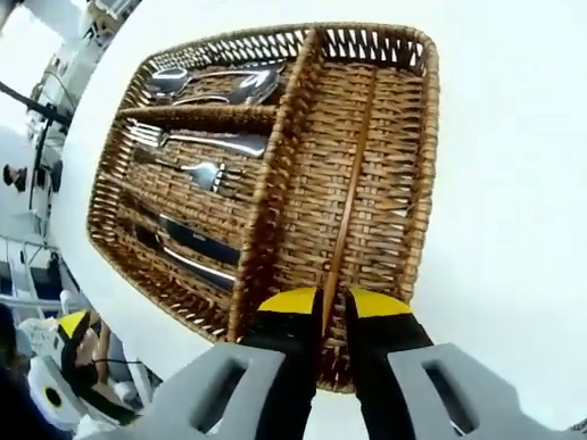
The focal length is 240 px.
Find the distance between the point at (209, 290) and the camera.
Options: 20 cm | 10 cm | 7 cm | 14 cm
20 cm
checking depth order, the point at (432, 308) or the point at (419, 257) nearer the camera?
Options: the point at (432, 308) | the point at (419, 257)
the point at (419, 257)
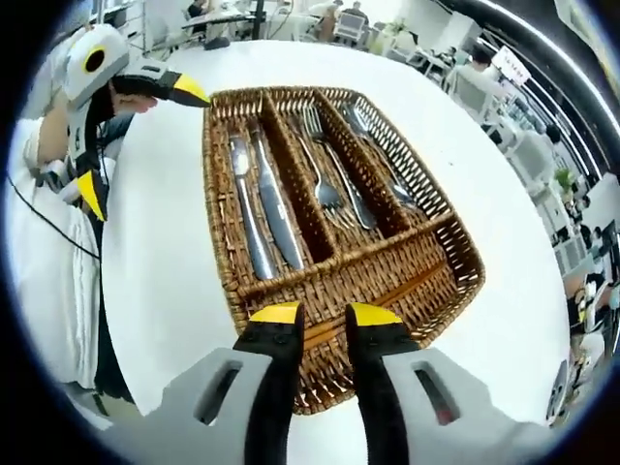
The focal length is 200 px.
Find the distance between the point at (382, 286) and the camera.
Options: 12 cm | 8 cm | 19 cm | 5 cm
19 cm
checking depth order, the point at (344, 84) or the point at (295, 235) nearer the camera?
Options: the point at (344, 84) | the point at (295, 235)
the point at (295, 235)
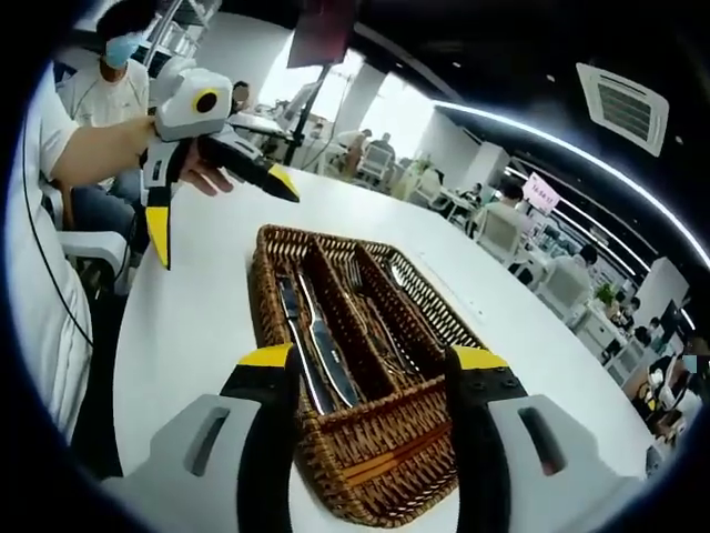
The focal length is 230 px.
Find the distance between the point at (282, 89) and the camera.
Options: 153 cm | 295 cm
295 cm
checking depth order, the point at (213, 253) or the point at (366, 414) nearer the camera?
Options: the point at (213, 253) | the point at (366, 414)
the point at (366, 414)
